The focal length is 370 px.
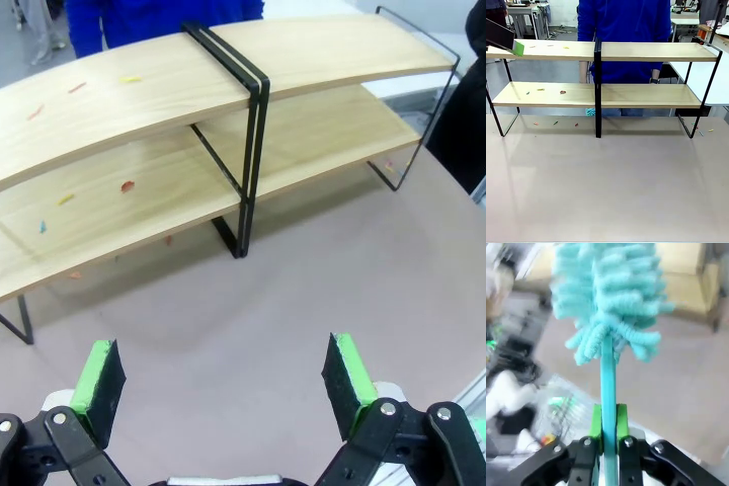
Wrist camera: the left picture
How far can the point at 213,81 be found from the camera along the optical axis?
399mm

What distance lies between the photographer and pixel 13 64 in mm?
2166

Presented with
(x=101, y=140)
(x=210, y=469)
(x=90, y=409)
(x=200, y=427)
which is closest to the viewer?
(x=90, y=409)

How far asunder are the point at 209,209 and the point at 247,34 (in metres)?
0.265

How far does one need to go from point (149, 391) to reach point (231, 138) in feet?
1.436

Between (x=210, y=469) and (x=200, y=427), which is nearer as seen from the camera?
(x=210, y=469)

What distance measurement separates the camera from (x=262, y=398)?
53.8 cm

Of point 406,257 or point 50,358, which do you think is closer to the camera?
point 50,358

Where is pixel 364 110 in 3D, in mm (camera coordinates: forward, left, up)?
(692, -250, 270)

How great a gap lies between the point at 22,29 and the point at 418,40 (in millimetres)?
3437

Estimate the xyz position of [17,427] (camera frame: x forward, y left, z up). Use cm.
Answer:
(7.6, 5.9, -5.0)

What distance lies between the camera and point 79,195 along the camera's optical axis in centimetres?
52.5

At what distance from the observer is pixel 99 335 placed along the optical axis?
1.866ft

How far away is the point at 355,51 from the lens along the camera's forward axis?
1.571 feet

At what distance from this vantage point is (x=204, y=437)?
499 mm

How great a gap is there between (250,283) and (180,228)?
192mm

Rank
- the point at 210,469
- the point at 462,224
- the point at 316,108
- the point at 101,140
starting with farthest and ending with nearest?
the point at 462,224, the point at 316,108, the point at 210,469, the point at 101,140

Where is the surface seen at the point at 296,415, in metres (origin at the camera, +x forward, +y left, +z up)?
(0.528, -0.088, -0.268)

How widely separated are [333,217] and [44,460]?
0.711 meters

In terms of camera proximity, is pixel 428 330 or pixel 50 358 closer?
pixel 50 358

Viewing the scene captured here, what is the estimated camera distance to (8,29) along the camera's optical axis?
257.2 cm

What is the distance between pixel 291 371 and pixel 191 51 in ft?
1.637

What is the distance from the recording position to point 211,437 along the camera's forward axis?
0.499 meters
